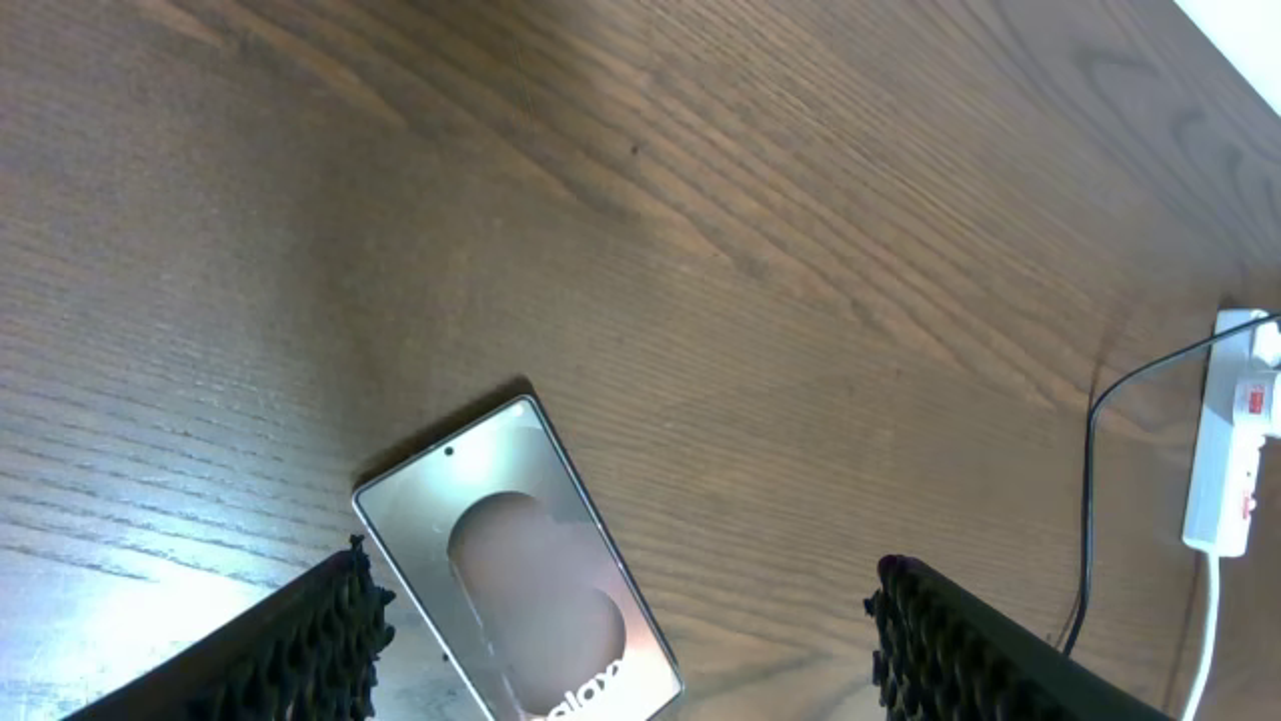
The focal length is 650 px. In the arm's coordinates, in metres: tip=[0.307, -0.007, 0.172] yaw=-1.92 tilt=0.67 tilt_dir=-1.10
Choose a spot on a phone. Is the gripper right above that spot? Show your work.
Phone: pixel (483, 519)
Spot straight below the gripper: (422, 451)
Offset right in the image ~ 0.025 m
Offset up in the image ~ -0.029 m
Image right, in the arm's axes = (cos(yaw), sin(yaw)) = (cos(-1.92), sin(-1.92)) = (-0.342, -0.940)
Image up, in the arm's axes = (-sin(yaw), cos(yaw)) = (0.940, -0.342)
Move = offset right * image right + offset up * image up = 0.025 * (-0.342, -0.940) + (-0.029) * (0.940, -0.342) = (-0.036, -0.014) m
Goal = tip + move = (0.307, -0.007) + (-0.036, -0.014) = (0.271, -0.021) m
Length of the move = sqrt((-0.036)**2 + (-0.014)**2) = 0.039 m
Lined up (within 0.02 m)? 0.039 >= 0.02, so no
